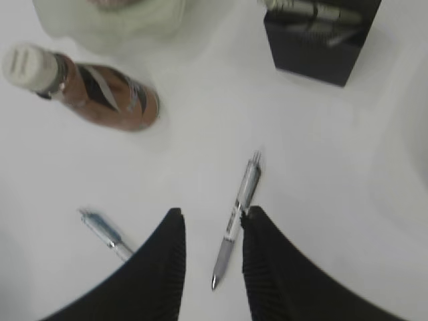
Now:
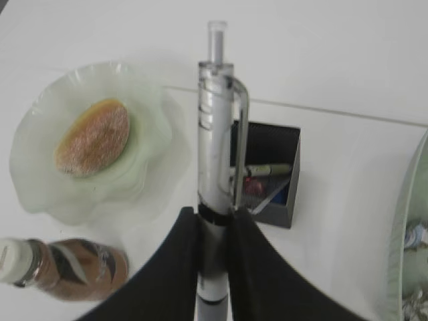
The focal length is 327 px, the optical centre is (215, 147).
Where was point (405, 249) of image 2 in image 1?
out of view
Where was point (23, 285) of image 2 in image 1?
[49, 97]
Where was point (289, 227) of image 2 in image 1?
[343, 85]
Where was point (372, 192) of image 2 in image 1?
out of view
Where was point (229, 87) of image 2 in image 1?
moved
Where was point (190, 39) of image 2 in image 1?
out of view
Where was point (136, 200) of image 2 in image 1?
[169, 38]
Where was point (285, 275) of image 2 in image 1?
on the gripper
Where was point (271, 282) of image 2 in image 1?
on the gripper
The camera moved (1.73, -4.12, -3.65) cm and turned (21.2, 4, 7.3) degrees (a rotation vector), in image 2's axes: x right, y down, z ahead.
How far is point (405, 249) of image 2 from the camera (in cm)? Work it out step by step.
Same point in image 1: out of view, so can't triangulate
Depth by eye ≈ 32.6 cm
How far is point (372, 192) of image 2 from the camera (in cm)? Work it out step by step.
Same point in image 1: out of view, so can't triangulate
Depth by eye ≈ 36.1 cm
